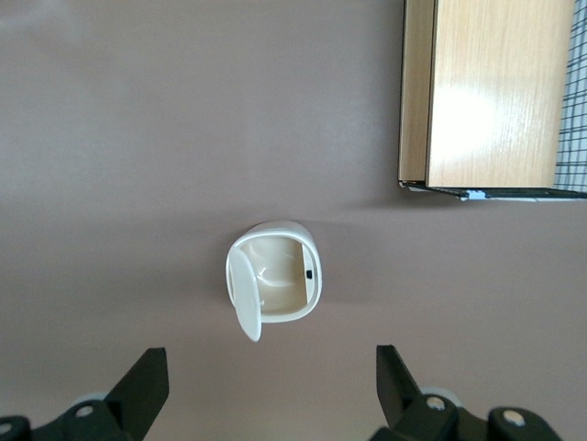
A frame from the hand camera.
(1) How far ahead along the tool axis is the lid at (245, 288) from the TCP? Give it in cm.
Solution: 33.1 centimeters
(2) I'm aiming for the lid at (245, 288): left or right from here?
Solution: left
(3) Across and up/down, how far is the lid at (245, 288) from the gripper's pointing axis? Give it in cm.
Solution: 6.5 centimeters left / 8.4 centimeters down
